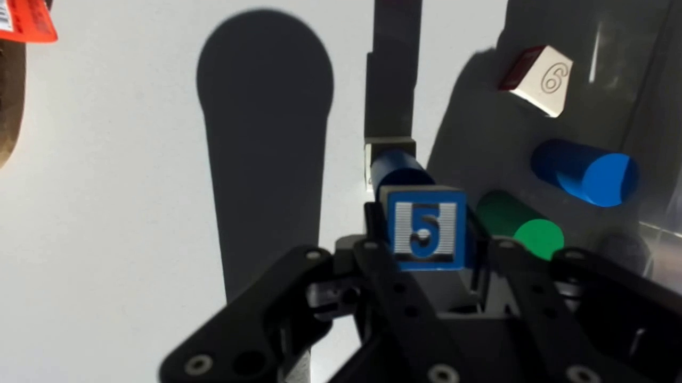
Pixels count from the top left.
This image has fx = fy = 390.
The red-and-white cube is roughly 3.3 cm across.
